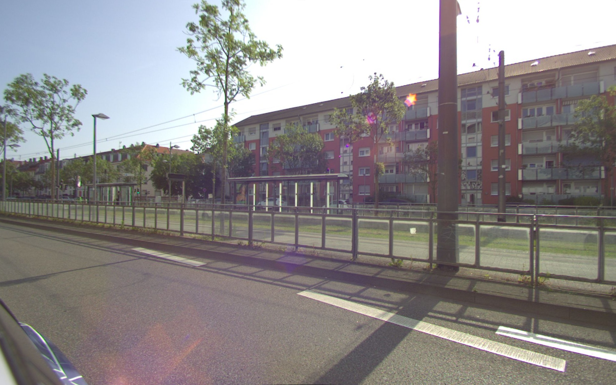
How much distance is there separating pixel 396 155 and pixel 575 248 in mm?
32342

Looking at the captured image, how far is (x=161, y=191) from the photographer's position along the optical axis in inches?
2747

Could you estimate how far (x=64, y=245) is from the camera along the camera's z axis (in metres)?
9.54

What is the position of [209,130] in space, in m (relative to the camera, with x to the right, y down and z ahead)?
(-7.99, -5.09, 27.31)

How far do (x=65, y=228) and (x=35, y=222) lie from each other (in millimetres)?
4608

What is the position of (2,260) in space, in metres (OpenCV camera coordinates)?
(-6.91, 1.55, 7.35)

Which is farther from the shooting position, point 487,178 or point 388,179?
point 388,179

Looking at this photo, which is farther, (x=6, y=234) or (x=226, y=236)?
(x=6, y=234)

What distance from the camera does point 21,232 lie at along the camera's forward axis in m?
13.0

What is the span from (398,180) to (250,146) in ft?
91.6

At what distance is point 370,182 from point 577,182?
70.9 feet

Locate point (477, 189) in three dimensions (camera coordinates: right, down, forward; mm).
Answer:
(19705, -262, 36206)

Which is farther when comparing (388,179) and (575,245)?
(388,179)

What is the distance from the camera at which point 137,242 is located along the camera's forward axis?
30.6 ft

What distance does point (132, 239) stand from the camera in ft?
32.0

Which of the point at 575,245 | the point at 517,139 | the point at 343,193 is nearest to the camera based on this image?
the point at 575,245

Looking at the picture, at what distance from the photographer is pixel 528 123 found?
33.1 m

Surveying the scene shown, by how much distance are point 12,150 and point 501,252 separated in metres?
33.3

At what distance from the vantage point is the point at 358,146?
147 feet

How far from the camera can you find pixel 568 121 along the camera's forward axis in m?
31.5

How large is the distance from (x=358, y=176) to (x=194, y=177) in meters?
35.3

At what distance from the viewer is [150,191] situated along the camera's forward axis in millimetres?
77745

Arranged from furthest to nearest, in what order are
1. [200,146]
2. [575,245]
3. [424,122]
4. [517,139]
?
[424,122] > [517,139] > [200,146] > [575,245]
